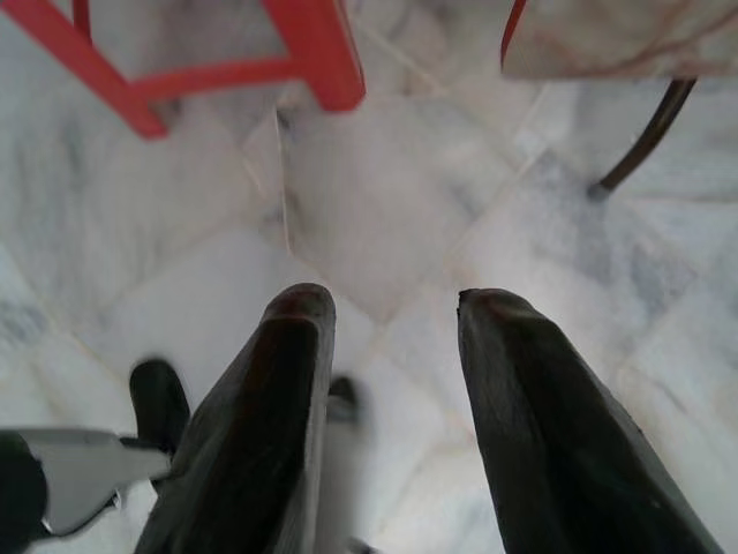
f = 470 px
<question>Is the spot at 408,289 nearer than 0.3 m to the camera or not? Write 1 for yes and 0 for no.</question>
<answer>0</answer>
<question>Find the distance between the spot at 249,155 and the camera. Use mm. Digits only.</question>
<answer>652</answer>
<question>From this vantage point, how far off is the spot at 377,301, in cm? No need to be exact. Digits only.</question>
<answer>63</answer>
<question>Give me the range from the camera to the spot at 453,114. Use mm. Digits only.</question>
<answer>635</answer>
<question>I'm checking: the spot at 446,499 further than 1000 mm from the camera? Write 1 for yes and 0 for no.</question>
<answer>0</answer>
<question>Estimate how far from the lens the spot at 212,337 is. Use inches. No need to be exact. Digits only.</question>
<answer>25</answer>
